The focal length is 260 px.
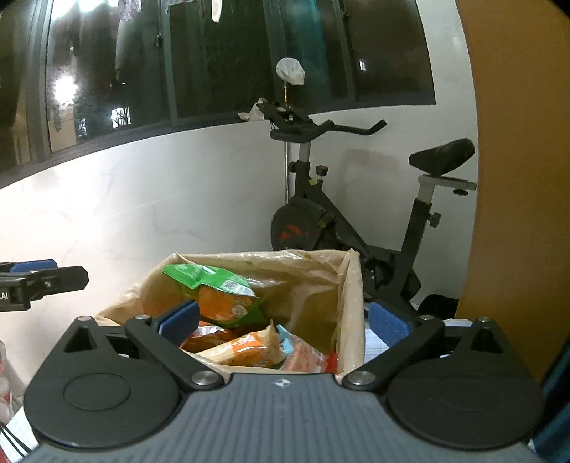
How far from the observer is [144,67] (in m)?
1.011

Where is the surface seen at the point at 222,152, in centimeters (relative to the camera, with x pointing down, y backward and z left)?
(-44.5, -133.9, 33.2)

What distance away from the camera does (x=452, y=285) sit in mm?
1039

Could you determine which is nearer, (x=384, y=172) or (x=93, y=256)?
(x=93, y=256)

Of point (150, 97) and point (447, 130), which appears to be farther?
point (150, 97)

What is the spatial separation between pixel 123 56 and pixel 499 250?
1.617m

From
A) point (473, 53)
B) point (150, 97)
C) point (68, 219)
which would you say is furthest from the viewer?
point (150, 97)

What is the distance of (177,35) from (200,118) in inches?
21.09

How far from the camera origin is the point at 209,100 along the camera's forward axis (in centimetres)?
127.2

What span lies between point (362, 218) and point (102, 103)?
1.421 metres

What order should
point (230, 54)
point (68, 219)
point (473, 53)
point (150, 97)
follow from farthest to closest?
point (230, 54)
point (150, 97)
point (68, 219)
point (473, 53)

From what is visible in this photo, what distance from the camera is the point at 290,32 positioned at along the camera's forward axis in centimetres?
131.1

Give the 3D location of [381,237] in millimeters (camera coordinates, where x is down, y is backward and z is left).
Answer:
(4, -1261, -472)

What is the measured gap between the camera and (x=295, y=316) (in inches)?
16.84

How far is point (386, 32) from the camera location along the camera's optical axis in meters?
0.930

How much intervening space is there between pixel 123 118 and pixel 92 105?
0.597 feet

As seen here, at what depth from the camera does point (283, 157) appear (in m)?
1.564

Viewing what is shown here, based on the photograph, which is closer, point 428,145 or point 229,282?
point 229,282

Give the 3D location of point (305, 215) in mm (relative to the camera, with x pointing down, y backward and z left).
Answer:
(-100, -1251, -94)

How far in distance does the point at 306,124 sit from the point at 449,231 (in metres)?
0.774

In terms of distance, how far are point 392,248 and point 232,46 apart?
1460 mm

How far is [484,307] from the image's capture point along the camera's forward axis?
424 mm

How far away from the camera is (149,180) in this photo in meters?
1.090
